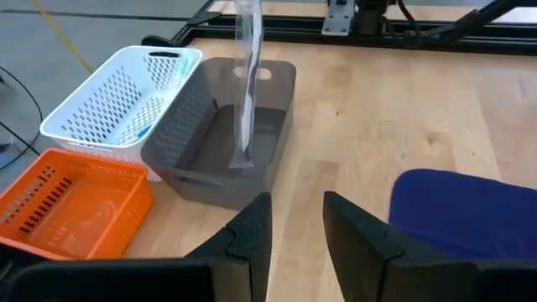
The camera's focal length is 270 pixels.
What left/right and up/down correction puts the orange basket located at <68, 201> dead ahead of the jaws?
A) 27.1 cm left and 12.1 cm down B) 27.1 cm right and 12.1 cm up C) 27.1 cm left and 12.1 cm up D) 27.1 cm right and 12.1 cm down
A)

If I wanted my jaws lined up with the grey bin located at <222, 146>, how far would I slide sideways?
A) 7.9 cm right B) 7.9 cm left
B)

Is the white basket located at <127, 96> left or right of the robot hand?
A) right B) left
B)

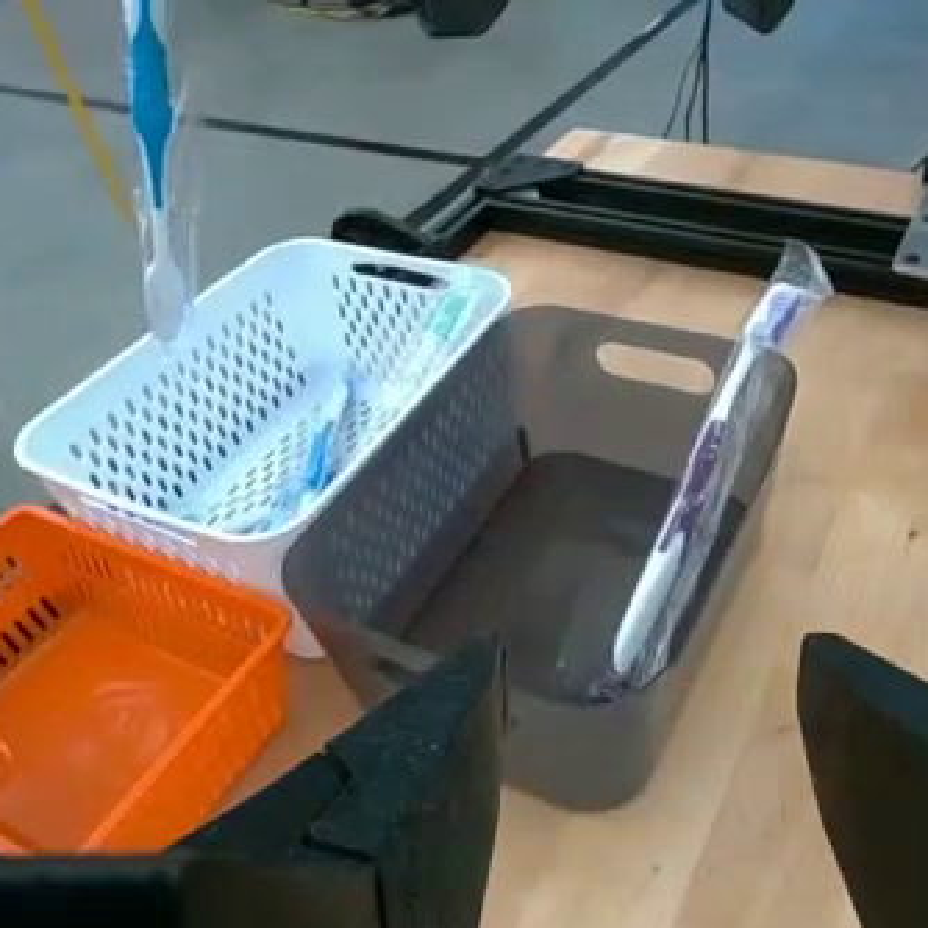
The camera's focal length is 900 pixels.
If I wanted my jaws lined up with the white basket located at <268, 418>, how far would I slide sideways?
A) 16.9 cm left B) 16.9 cm right
A)

Is the grey bin located at <532, 601> left or right of the robot hand?
A) right B) left
B)

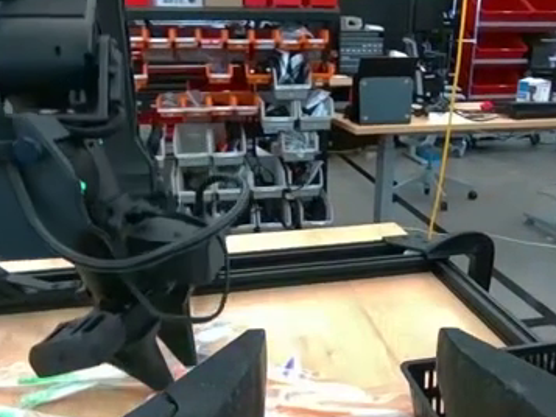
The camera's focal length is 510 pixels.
If I wanted my jaws lined up with the toothbrushes located at <36, 400>, how far would I slide sideways?
A) 23.4 cm left B) 23.4 cm right
A)

